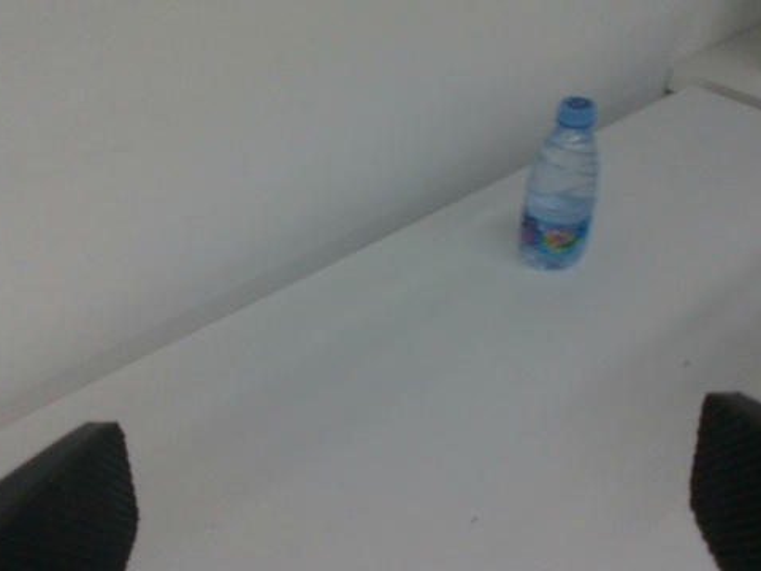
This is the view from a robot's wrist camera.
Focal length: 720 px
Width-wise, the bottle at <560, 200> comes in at 6.1 cm.
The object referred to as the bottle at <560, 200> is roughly 16.5 cm long.
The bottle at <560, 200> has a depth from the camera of 65.4 cm.
